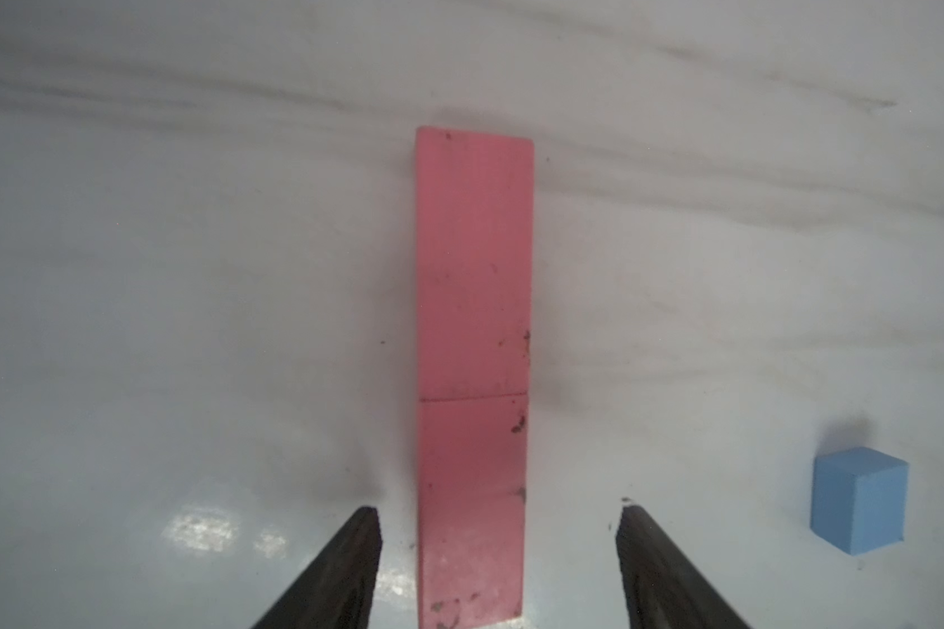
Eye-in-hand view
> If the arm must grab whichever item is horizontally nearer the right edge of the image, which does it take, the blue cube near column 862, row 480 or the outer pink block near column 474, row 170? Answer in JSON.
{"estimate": "the blue cube"}
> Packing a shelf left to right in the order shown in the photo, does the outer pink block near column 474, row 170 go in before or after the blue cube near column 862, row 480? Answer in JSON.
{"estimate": "before"}
